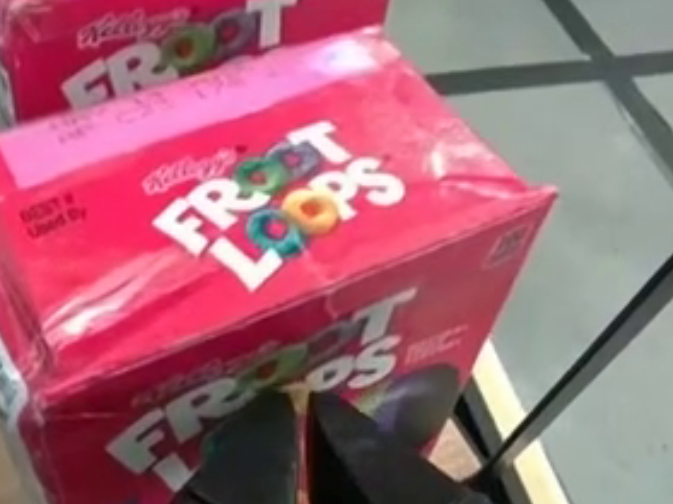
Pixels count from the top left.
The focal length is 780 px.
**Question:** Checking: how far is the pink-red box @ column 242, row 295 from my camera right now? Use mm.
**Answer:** 94 mm

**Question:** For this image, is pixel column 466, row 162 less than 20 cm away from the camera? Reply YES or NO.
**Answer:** YES

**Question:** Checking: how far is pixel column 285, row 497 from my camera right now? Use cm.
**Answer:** 7.3 cm

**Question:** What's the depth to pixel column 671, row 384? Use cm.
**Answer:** 132.0 cm

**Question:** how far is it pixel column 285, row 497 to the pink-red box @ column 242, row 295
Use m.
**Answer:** 0.028 m

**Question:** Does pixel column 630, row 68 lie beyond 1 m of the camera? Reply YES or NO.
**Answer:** YES

